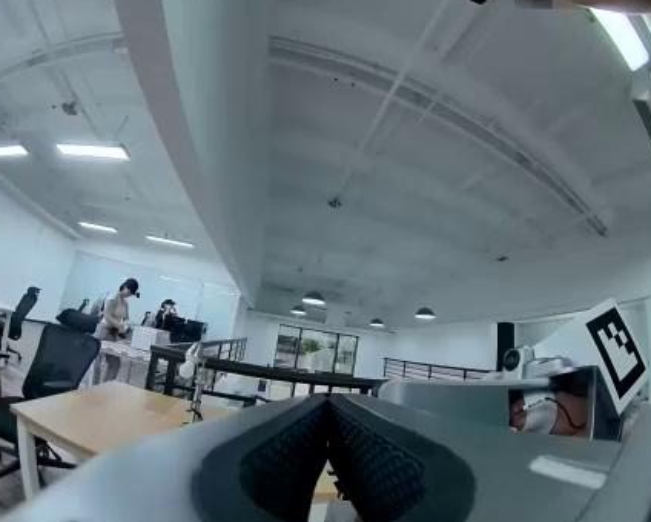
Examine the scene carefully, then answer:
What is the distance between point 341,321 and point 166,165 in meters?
5.37

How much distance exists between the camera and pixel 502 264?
4.77 meters

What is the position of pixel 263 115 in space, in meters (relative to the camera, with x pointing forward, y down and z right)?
(2.176, -1.509, -0.635)

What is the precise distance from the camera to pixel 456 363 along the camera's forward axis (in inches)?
217.13

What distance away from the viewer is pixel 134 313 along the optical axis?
4510 millimetres

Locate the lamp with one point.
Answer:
[191, 386]

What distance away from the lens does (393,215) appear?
13.302 ft

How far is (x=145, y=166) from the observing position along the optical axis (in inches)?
130.12

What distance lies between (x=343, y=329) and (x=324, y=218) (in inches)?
136.13

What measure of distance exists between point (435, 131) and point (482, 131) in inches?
20.68

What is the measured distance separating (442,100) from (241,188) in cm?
212.0

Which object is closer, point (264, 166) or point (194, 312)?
point (264, 166)

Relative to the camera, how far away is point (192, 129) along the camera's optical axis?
1.05 m

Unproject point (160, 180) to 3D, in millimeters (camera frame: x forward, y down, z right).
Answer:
(3666, -1533, -3010)

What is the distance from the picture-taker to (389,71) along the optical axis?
1598mm

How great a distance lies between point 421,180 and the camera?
10.239 ft

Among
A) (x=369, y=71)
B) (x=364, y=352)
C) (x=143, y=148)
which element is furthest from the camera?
(x=364, y=352)

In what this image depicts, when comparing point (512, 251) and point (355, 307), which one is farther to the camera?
point (355, 307)
